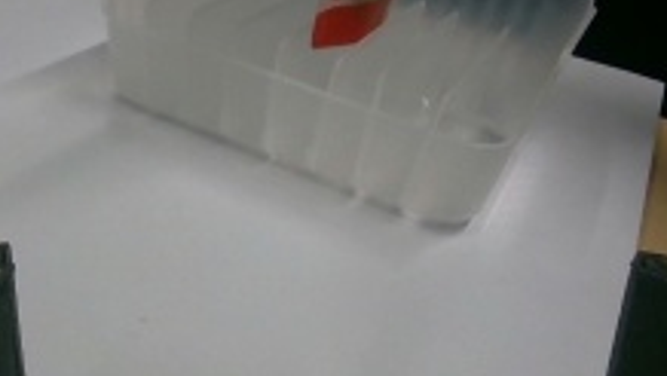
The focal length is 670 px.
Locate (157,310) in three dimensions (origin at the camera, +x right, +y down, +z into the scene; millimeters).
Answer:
(-67, 46, 243)

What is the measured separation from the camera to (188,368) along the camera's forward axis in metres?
0.223

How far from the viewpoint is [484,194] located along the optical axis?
0.318 m

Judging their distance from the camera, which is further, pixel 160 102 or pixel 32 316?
pixel 160 102

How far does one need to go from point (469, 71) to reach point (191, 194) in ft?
0.631

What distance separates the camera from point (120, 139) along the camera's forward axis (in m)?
0.339

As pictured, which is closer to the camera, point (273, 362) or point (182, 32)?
point (273, 362)

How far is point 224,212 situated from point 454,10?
194 mm

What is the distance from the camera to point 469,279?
298mm

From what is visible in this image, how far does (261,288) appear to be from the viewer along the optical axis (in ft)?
0.870

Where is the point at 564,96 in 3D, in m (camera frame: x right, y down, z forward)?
(0.159, -0.063, 0.495)

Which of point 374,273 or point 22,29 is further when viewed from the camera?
point 22,29

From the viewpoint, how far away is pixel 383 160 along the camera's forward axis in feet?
1.029

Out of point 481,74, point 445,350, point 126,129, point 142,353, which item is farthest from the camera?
point 481,74

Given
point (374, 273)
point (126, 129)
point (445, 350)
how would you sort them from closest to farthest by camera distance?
1. point (445, 350)
2. point (374, 273)
3. point (126, 129)

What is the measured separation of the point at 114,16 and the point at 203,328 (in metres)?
0.188

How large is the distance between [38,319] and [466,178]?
19.0cm

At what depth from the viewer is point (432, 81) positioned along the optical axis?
0.390 meters

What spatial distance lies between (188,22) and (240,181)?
0.083 m

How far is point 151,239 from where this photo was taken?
0.906 feet

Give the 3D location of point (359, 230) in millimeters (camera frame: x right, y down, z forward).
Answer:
(11, 20, 312)

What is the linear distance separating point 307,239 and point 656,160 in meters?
0.284

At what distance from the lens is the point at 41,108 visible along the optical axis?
349 mm
